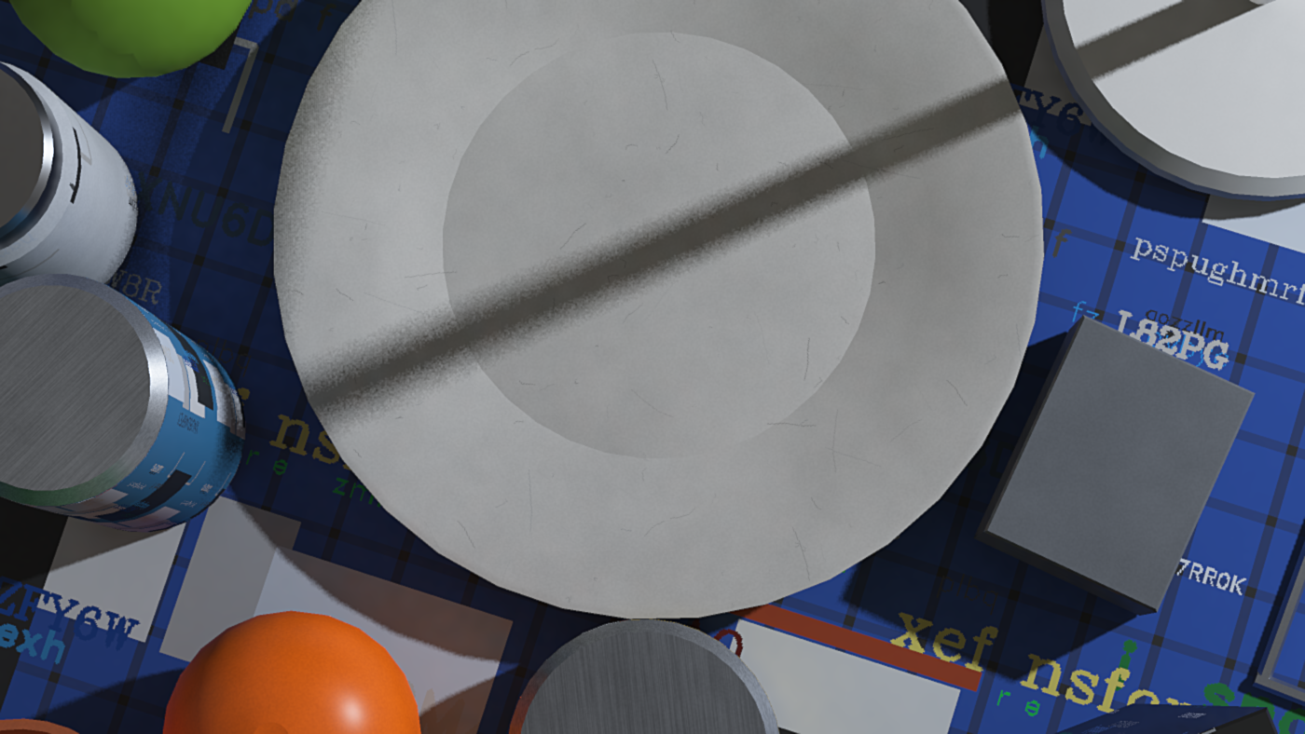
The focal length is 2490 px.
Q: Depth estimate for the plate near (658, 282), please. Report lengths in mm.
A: 815 millimeters
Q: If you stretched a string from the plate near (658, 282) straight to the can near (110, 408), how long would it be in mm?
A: 198 millimeters
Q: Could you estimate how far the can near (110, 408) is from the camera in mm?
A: 695 millimeters
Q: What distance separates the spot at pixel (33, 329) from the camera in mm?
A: 699 millimeters
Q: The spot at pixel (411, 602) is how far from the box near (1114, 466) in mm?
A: 228 millimeters
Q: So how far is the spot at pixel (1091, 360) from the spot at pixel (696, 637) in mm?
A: 150 millimeters
